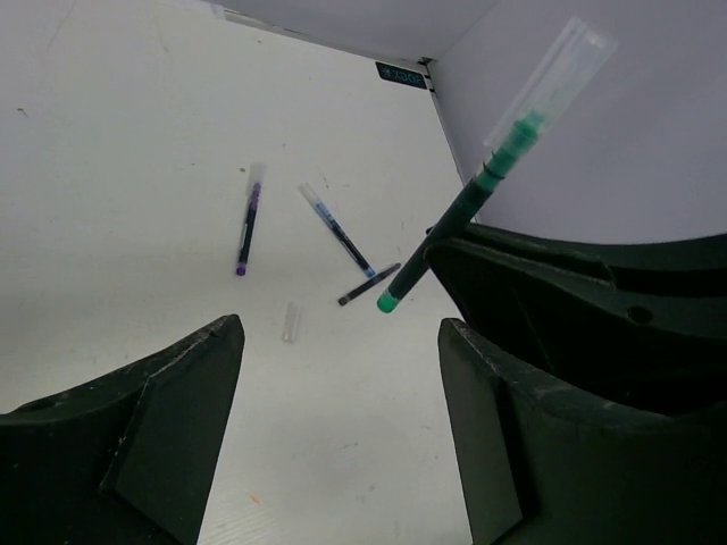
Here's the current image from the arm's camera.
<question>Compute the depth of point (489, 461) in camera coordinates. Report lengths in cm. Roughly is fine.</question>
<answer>9 cm</answer>
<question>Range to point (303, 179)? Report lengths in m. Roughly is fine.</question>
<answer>0.56 m</answer>
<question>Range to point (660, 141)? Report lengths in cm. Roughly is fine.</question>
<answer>57 cm</answer>
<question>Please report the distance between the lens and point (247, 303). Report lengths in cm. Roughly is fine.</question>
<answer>46 cm</answer>
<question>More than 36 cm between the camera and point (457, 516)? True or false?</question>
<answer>True</answer>
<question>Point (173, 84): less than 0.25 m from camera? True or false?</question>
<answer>False</answer>
